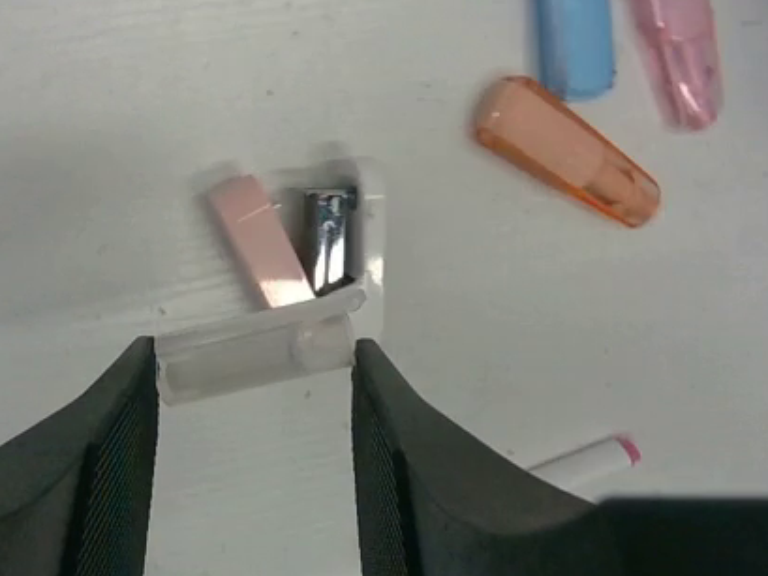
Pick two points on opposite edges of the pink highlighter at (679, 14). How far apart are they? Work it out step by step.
Physical size ≈ 2.6 cm
Opposite edges: (638, 21), (710, 9)
Size in pixels = sqrt((710 - 638)^2 + (21 - 9)^2) = 73 px
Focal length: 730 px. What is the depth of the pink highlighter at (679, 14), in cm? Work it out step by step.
Depth = focal length * physical size / size in pixels = 730 * 2.6 / 73 = 26.0 cm
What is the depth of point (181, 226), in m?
0.24
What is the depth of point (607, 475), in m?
0.32
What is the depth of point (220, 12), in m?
0.23
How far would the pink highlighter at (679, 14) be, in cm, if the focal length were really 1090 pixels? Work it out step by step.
Depth = focal length * physical size / size in pixels = 1090 * 2.6 / 73 = 38.8 cm
